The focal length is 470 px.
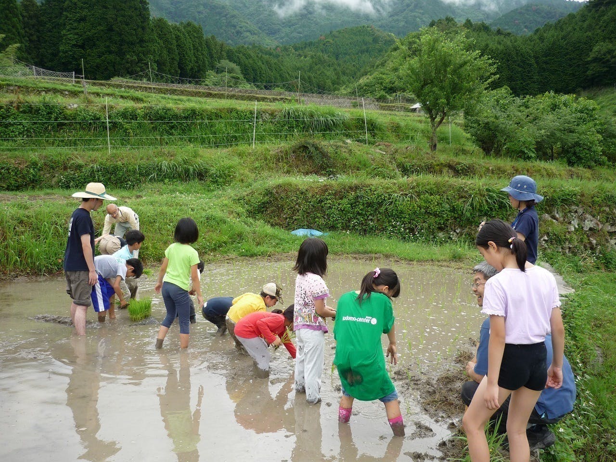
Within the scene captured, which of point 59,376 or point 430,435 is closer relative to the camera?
point 430,435

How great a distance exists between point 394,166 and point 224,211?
8.18 meters

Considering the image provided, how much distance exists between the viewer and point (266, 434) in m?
3.81

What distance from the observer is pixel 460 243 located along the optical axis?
1166 cm

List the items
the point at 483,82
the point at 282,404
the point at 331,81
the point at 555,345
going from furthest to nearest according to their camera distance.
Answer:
the point at 331,81, the point at 483,82, the point at 282,404, the point at 555,345

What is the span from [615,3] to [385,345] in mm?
67015

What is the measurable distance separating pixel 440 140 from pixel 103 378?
2190cm

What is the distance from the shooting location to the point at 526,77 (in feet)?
156

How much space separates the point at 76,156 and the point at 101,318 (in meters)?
9.98

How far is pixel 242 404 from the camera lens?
4309 millimetres

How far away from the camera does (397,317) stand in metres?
6.84

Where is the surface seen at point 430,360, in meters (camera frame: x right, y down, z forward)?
(1.40, 1.48, 5.38)

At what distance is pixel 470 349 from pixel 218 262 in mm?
5721

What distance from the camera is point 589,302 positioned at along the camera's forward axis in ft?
23.1

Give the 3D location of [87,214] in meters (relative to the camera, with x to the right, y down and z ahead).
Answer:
(-2.58, -0.19, 5.50)

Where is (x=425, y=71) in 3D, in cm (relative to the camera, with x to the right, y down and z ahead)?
(493, -671, 1977)

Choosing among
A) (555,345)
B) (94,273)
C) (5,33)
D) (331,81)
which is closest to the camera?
(555,345)

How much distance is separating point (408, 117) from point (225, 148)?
43.2 feet

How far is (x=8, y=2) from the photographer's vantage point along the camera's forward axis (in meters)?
34.6

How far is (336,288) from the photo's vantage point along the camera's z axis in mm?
8250

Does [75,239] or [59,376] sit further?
[75,239]

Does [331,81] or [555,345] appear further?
[331,81]

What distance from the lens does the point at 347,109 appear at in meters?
23.7
